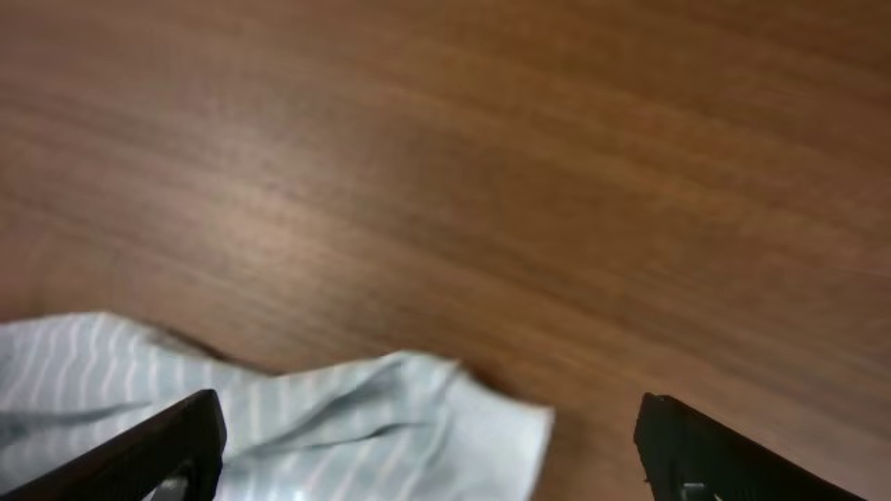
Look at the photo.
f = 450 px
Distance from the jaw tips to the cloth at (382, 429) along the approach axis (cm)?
5.7 cm
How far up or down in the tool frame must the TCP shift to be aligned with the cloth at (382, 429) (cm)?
6.4 cm down
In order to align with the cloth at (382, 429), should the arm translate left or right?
Left
